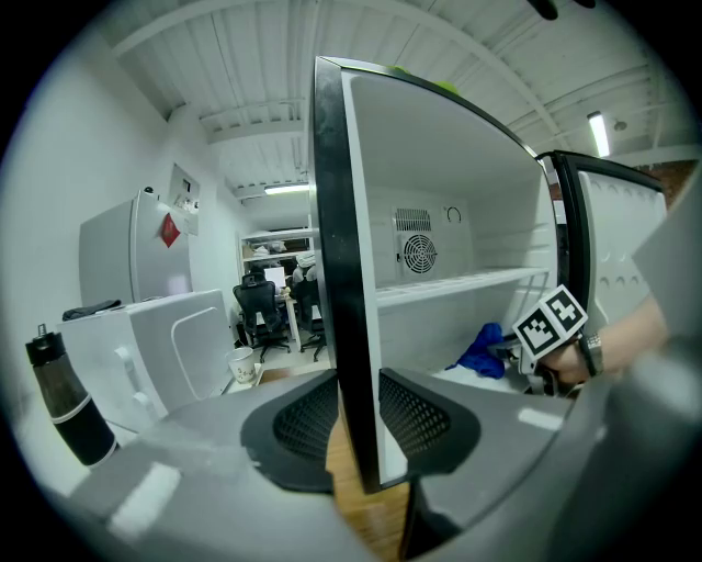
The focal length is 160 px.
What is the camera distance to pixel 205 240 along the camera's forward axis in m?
1.558

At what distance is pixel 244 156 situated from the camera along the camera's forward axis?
189.2 cm

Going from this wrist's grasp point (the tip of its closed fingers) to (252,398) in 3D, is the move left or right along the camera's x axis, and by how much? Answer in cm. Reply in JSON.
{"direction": "left", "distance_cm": 5.4}

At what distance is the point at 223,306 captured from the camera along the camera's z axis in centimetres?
38.7

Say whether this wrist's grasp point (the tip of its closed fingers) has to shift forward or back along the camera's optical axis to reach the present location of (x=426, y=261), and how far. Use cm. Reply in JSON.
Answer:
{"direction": "forward", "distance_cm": 22.5}

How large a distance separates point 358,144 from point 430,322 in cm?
37.1

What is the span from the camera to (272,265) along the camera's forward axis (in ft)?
10.360

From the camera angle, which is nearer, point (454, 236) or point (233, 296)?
point (454, 236)

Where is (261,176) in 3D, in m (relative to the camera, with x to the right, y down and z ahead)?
(-1.836, -2.094, 2.558)

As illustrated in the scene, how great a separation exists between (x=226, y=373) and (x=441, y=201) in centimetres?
68.8

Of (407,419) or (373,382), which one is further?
(373,382)

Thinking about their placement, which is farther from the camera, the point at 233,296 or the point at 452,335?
the point at 233,296

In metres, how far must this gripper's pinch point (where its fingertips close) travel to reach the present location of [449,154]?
0.293

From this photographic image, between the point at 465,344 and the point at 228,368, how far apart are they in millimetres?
645

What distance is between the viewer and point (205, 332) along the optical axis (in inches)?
11.38

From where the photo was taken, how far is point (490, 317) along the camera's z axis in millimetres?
341

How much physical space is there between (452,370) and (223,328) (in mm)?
572

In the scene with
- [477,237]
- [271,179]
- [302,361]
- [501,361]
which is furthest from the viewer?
[271,179]

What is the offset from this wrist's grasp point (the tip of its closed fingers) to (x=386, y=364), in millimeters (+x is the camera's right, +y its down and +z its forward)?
(56, 122, 232)

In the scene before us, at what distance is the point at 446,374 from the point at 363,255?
339mm

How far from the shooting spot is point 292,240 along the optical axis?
3.348m

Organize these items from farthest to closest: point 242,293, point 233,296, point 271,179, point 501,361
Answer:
point 271,179 → point 233,296 → point 242,293 → point 501,361

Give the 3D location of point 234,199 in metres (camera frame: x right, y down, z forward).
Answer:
(-2.504, -1.754, 2.669)

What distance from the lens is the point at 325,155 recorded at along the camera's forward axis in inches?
3.24

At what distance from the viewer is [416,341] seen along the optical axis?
1.179 ft

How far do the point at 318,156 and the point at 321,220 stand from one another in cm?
4.1

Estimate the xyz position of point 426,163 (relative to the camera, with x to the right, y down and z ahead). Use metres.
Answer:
(0.110, -0.198, 0.219)
